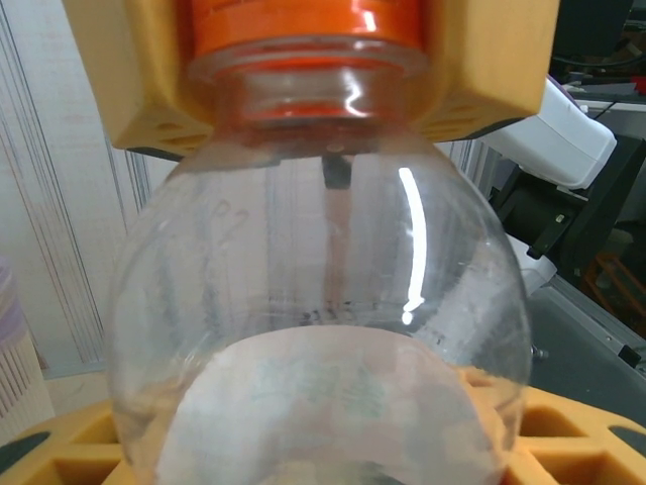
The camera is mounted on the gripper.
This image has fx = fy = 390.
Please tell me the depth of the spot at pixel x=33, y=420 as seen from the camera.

33.7 centimeters

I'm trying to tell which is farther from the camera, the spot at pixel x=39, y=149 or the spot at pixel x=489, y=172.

The spot at pixel x=489, y=172

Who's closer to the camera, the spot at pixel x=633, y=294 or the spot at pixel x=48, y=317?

The spot at pixel x=48, y=317

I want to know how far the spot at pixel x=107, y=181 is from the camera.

54.9 centimeters

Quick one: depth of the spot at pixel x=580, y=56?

69.6 centimeters

